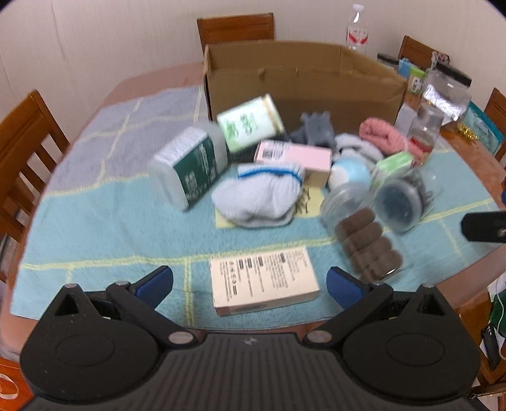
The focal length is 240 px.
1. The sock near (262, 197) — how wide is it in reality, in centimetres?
8 cm.
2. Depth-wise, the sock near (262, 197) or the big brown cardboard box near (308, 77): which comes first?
The sock.
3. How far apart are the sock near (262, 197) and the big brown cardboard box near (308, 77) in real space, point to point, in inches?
7 in.
